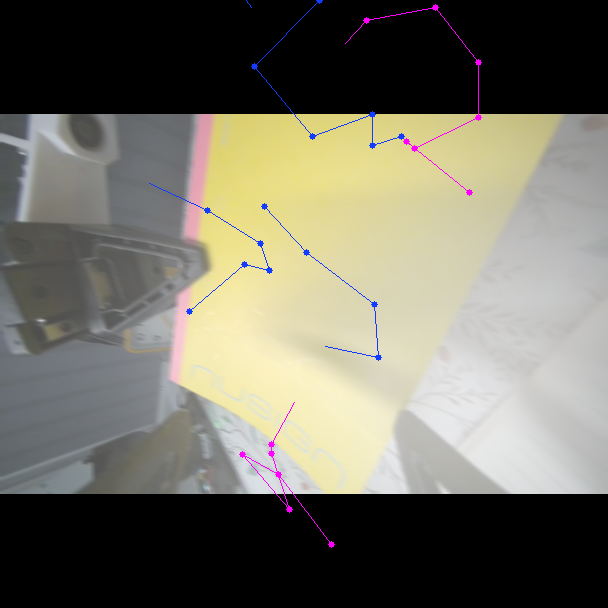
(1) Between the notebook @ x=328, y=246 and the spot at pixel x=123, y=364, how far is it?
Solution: Approx. 63.0 cm
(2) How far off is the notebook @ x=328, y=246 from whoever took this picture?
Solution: Approx. 10.1 cm
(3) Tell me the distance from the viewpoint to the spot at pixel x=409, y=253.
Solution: Approx. 8.5 cm
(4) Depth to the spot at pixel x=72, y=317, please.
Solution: Approx. 12.2 cm
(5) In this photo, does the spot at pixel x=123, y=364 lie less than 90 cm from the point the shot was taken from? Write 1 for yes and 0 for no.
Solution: 1
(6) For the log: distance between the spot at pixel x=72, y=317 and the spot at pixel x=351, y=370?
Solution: Approx. 15.9 cm
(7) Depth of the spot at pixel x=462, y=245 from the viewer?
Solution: Approx. 7.6 cm
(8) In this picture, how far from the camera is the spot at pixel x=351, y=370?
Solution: Approx. 10.7 cm
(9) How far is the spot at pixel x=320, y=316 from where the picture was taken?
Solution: Approx. 10.9 cm
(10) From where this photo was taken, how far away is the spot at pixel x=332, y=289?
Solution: Approx. 10.4 cm
